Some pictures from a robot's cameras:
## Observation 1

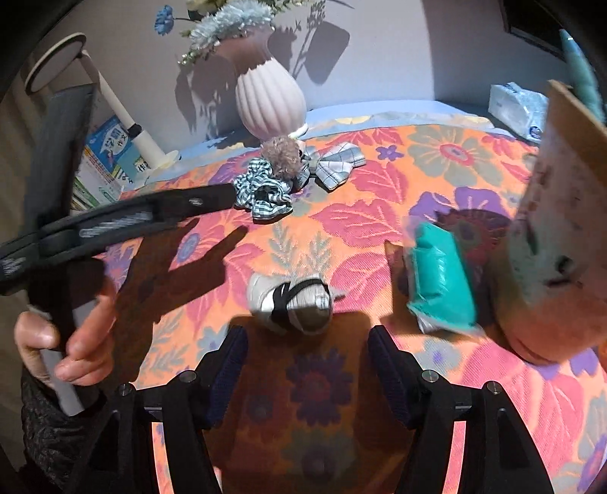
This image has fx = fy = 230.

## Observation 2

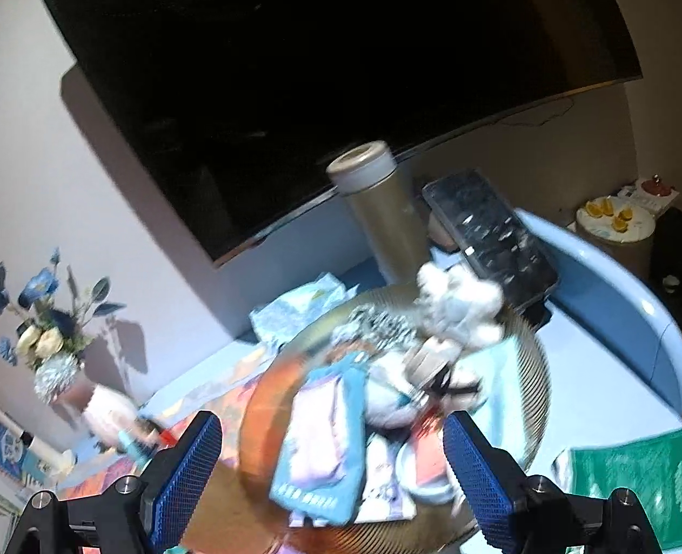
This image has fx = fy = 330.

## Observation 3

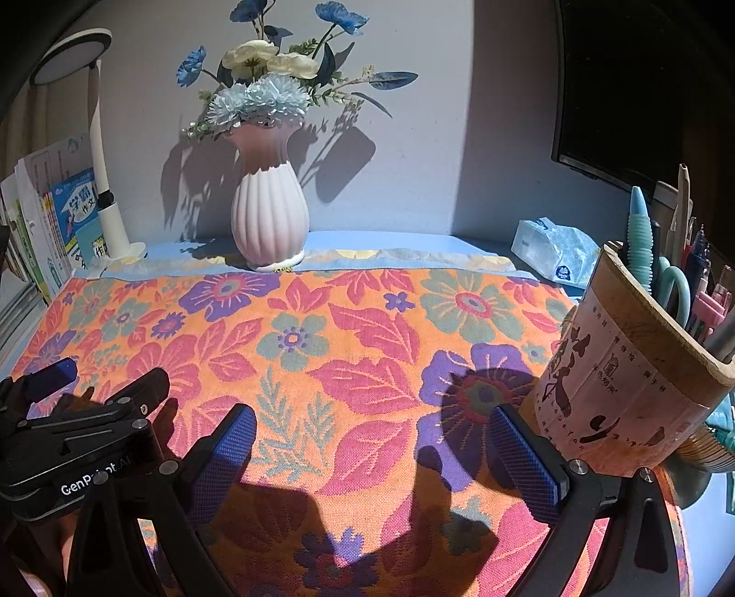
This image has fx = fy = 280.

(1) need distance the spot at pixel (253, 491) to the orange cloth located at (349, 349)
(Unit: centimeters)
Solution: 12.1
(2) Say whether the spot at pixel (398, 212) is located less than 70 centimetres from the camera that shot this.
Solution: Yes
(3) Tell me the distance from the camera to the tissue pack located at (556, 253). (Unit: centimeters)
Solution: 27.6
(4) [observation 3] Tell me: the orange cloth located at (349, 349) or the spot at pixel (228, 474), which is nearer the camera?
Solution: spot at pixel (228, 474)
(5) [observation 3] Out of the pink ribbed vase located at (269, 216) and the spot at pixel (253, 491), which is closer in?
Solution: spot at pixel (253, 491)
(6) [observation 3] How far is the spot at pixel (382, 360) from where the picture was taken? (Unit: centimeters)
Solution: 20.3
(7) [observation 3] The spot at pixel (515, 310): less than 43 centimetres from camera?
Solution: Yes
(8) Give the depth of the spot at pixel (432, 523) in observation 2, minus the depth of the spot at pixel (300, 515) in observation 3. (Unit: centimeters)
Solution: 6.6
